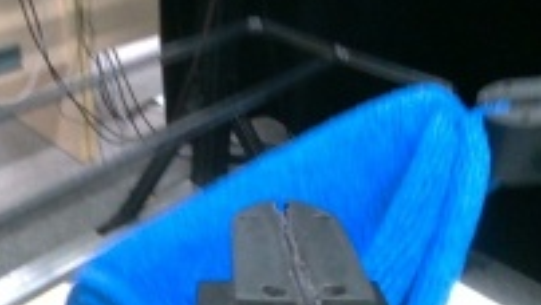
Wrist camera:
Who's farther from the camera here, the cloth near (x=346, y=199) or the spot at (x=480, y=17)? Tell me briefly.
Answer: It's the spot at (x=480, y=17).
What's the camera's distance to the spot at (x=167, y=12)? Tell me briefly.
Answer: Estimated at 137 centimetres.
The spot at (x=515, y=20) — depth? Tell me briefly.
Answer: 117 centimetres from the camera.
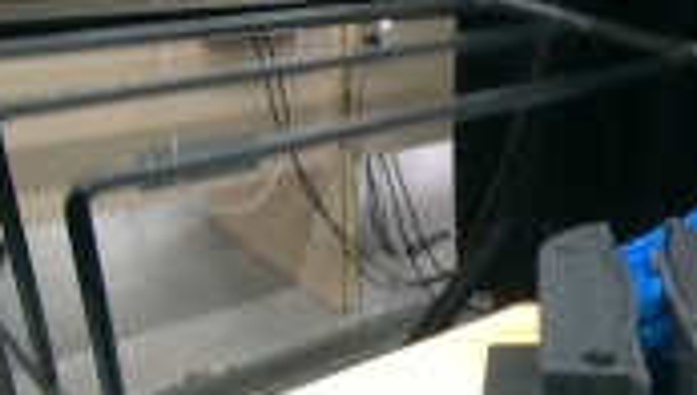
Who's farther from the camera here, the spot at (x=441, y=66) or the spot at (x=151, y=215)? Tell me briefly.
Answer: It's the spot at (x=151, y=215).
What's the camera's distance to the spot at (x=566, y=259)? Tell me briefly.
Answer: Estimated at 11 centimetres.
The spot at (x=332, y=219) — depth? Tell me briefly.
Answer: 176 centimetres from the camera.
